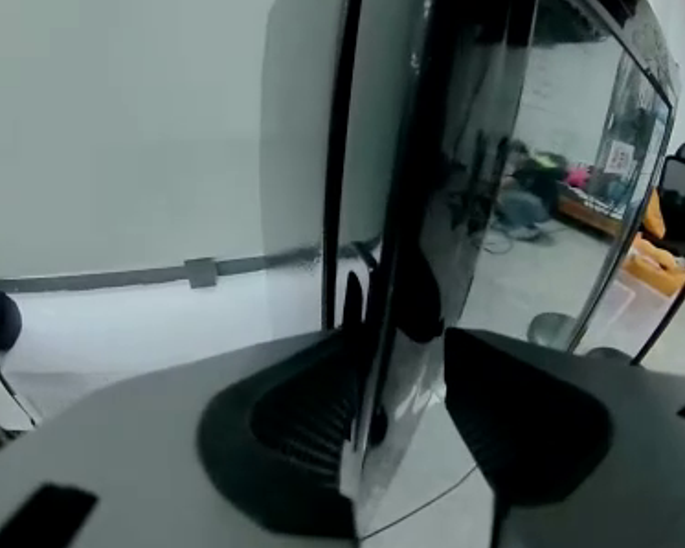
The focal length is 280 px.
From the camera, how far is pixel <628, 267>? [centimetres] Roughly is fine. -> 104 cm.
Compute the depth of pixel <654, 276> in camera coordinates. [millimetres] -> 948 mm.
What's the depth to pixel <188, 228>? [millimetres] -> 692 mm.
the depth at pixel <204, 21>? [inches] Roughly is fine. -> 16 in.
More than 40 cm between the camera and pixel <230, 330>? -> Yes.
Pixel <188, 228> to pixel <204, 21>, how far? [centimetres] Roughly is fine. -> 48 cm.
